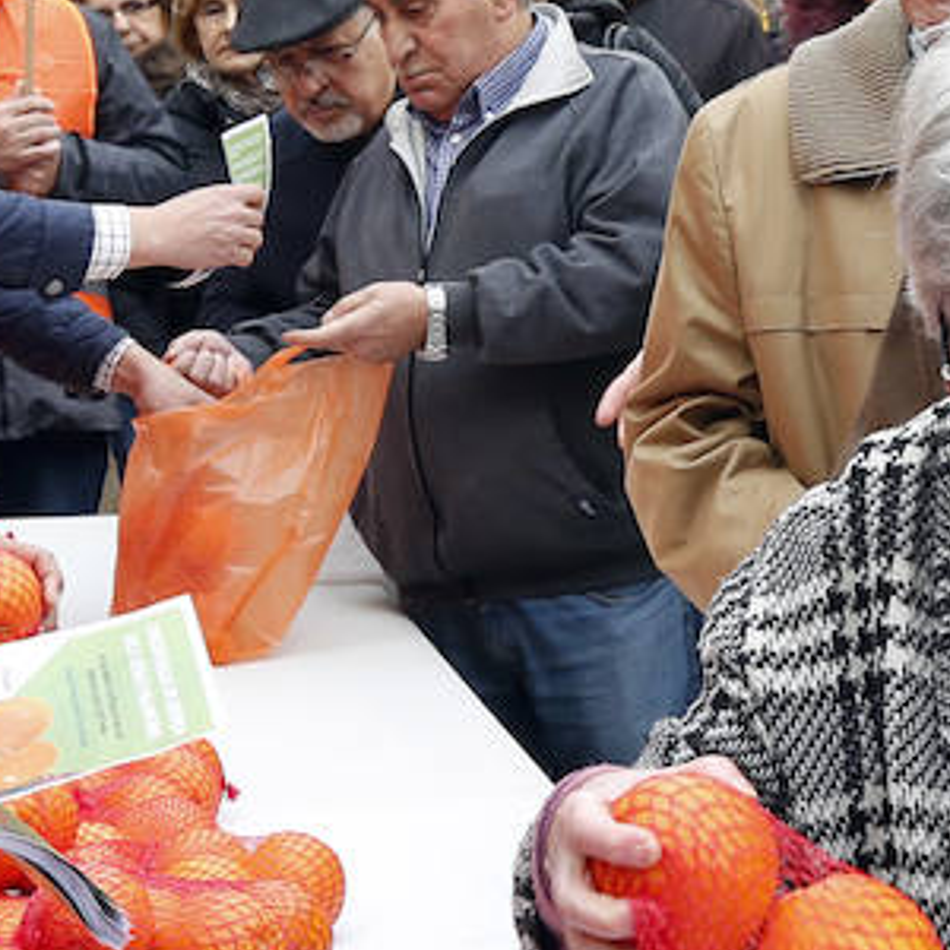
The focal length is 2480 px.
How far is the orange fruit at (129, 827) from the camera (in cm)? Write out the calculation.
Opposite edges: (75, 849), (199, 813)
Real size ≈ 13.3 cm
Size in pixels = sqrt((199 - 75)^2 + (849 - 813)^2) = 129 px
Distance = focal length * real size / size in pixels = 2480 * 13.3 / 129 = 255.7 cm
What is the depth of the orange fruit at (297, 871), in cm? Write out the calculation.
Opposite edges: (255, 841), (344, 904)
Real size ≈ 10.8 cm
Size in pixels = sqrt((344 - 255)^2 + (904 - 841)^2) = 109 px
Distance = focal length * real size / size in pixels = 2480 * 10.8 / 109 = 245.7 cm
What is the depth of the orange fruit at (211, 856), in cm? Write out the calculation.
Opposite edges: (162, 850), (248, 855)
Real size ≈ 8.3 cm
Size in pixels = sqrt((248 - 162)^2 + (855 - 850)^2) = 86 px
Distance = focal length * real size / size in pixels = 2480 * 8.3 / 86 = 239.3 cm
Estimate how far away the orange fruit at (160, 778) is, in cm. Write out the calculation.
Opposite edges: (81, 816), (223, 768)
Real size ≈ 16.2 cm
Size in pixels = sqrt((223 - 81)^2 + (816 - 768)^2) = 150 px
Distance = focal length * real size / size in pixels = 2480 * 16.2 / 150 = 267.8 cm
